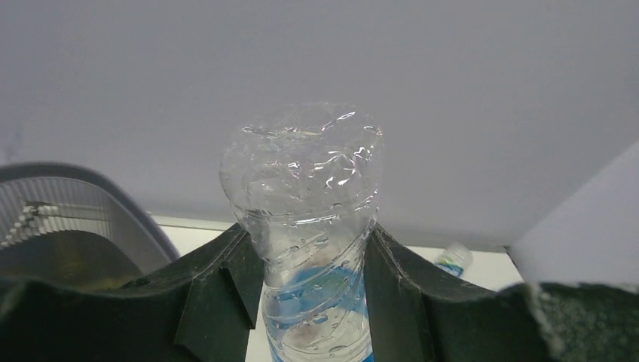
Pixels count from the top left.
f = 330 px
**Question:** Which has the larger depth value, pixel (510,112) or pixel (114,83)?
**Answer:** Pixel (510,112)

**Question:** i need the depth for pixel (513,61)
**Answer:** 54 centimetres

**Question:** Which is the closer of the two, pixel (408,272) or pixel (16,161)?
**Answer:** Pixel (408,272)

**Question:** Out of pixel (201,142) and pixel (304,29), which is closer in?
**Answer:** Pixel (304,29)

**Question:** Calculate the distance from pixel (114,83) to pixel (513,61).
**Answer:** 63 centimetres

